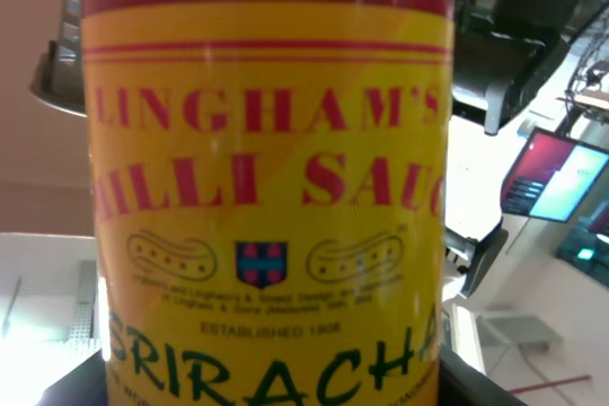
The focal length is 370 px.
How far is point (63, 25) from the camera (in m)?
0.34
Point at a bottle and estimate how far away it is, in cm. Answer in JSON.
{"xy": [267, 103], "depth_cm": 4.7}
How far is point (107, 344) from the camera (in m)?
0.06
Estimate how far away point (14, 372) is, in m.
2.48
